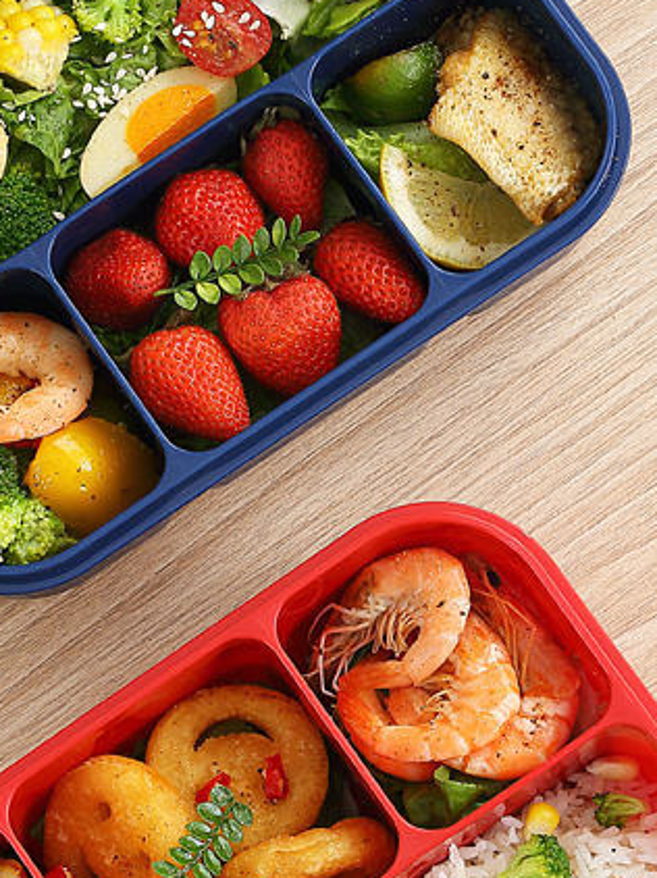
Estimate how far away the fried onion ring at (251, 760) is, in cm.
116.0
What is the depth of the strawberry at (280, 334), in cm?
116.7
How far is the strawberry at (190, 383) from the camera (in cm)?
116.3
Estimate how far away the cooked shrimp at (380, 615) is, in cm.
115.3
